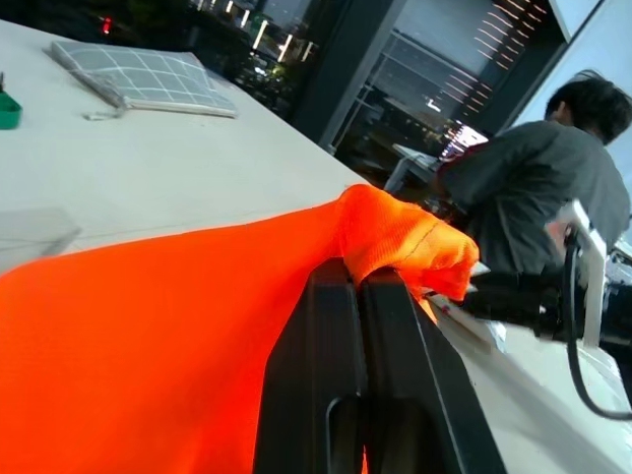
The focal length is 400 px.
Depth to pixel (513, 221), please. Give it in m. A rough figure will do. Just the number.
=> 0.91
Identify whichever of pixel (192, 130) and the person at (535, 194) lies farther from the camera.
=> person at (535, 194)
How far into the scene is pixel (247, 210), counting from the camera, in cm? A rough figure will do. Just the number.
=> 37
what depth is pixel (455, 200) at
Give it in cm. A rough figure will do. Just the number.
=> 96
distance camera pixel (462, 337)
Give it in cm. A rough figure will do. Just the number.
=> 36
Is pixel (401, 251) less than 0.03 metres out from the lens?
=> No.
